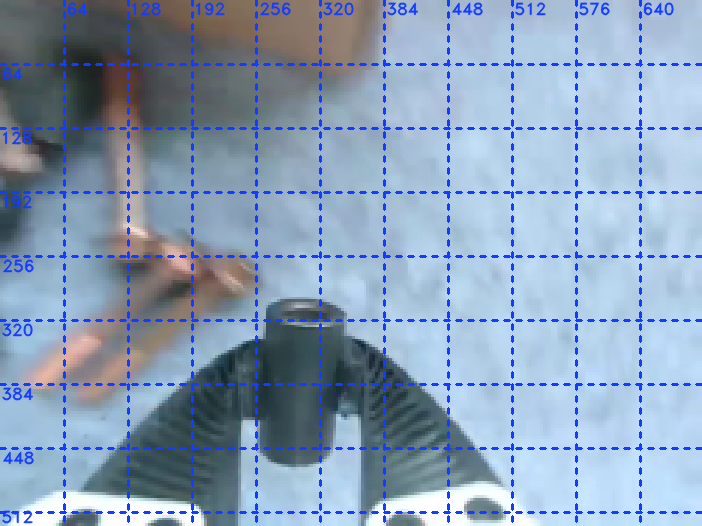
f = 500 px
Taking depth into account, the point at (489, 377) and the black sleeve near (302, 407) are 85 millimeters apart.
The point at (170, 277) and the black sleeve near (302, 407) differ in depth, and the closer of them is the black sleeve near (302, 407).
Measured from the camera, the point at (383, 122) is 169 millimeters away.
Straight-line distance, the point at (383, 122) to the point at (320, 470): 122 millimeters.
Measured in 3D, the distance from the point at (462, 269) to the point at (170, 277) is 98 millimeters.
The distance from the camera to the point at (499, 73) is 170 millimeters.
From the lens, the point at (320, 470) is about 173 millimeters away.
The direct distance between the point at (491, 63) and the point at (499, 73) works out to 5 millimeters.
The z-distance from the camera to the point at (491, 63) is 170 millimeters.
